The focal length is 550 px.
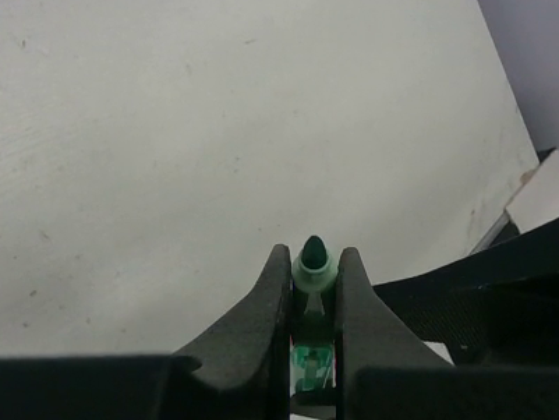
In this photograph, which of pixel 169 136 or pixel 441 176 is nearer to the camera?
pixel 169 136

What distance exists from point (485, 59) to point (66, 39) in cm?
51.4

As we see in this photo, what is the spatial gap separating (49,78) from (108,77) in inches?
1.32

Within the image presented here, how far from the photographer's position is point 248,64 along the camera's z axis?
1.331 ft

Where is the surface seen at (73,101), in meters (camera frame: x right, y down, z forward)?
(-0.116, -0.062, 0.320)

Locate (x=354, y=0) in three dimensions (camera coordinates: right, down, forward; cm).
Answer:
(7.1, -19.7, 50.0)

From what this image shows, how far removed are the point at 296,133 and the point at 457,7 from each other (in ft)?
1.120

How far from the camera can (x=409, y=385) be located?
3.7cm

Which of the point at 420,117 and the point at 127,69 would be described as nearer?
the point at 127,69

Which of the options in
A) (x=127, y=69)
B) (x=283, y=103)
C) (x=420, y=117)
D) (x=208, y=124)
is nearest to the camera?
(x=127, y=69)

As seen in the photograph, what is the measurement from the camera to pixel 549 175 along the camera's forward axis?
0.699 metres

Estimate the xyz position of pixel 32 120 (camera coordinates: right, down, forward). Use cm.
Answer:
(-13.1, -4.8, 30.6)

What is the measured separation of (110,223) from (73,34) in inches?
4.42

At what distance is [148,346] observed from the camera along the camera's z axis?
12.81 inches

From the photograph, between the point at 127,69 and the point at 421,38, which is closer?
the point at 127,69

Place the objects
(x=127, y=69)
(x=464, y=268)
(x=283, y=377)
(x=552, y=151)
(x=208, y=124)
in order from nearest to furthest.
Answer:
(x=283, y=377) → (x=464, y=268) → (x=127, y=69) → (x=208, y=124) → (x=552, y=151)

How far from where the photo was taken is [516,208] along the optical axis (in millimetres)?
627

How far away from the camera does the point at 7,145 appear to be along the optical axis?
29.6 centimetres

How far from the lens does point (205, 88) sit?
1.243 feet

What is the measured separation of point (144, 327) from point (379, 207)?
234 millimetres

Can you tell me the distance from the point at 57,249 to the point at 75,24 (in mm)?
131

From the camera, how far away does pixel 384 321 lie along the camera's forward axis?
9.3cm

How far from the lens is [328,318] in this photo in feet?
0.401
